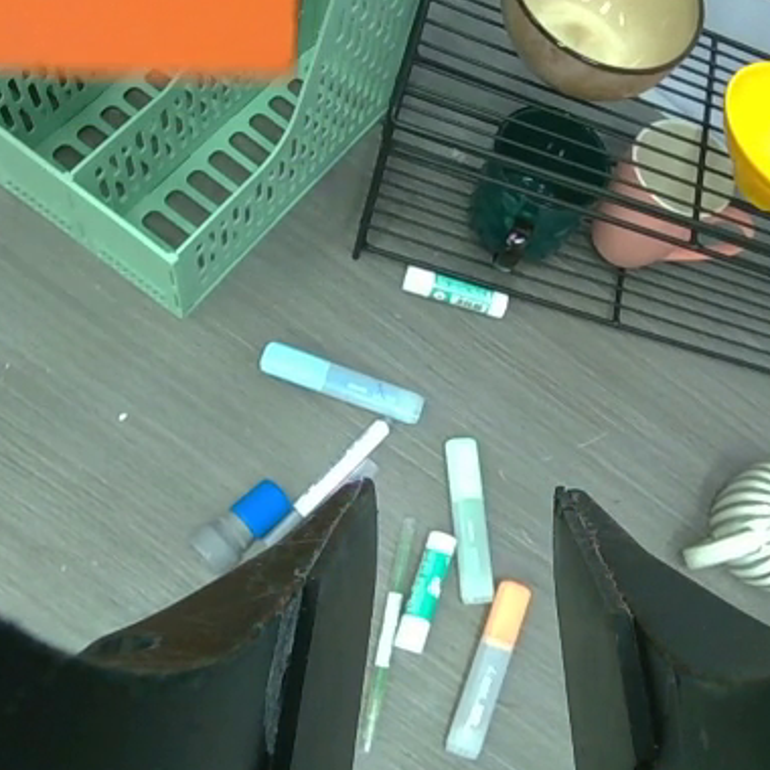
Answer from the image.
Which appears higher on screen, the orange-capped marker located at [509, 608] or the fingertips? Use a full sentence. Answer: In the photo, the fingertips appear higher than the orange-capped marker located at [509, 608].
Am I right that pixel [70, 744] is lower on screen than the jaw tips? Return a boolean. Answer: True.
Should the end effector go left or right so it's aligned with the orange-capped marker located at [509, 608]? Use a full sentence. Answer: To bring the tool in line with the orange-capped marker located at [509, 608], nudge it right.
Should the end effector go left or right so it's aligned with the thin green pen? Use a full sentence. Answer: To bring the tool in line with the thin green pen, nudge it left.
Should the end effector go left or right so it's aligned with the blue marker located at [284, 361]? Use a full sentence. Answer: To bring the tool in line with the blue marker located at [284, 361], nudge it left.
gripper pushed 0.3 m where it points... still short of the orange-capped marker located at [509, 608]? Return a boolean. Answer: False
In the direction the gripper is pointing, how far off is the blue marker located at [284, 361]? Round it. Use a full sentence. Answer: Projected onto the approach axis, the distance from the fingertips to the blue marker located at [284, 361] comes to 0.30 m.
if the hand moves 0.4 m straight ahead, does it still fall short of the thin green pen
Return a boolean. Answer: False
